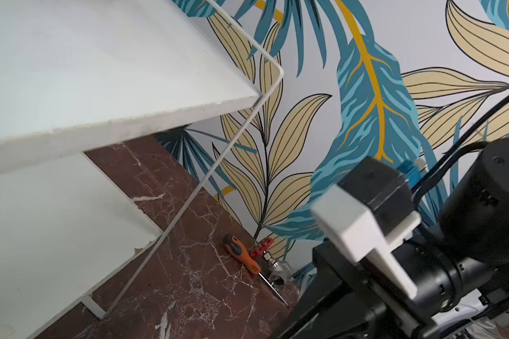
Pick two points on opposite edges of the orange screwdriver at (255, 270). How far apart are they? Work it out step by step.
Physical size: about 19.1 cm
Endpoints: (225, 235), (285, 304)
Apparent size = sqrt((285 - 225)^2 + (304 - 235)^2) = 91 px
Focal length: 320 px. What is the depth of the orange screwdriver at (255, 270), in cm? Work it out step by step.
Distance = focal length * physical size / apparent size = 320 * 19.1 / 91 = 67.2 cm
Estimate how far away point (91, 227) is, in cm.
28.4
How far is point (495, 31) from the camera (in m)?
0.53
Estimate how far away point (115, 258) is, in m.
0.28
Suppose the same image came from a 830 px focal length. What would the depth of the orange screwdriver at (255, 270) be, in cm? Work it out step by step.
Distance = focal length * physical size / apparent size = 830 * 19.1 / 91 = 174.2 cm
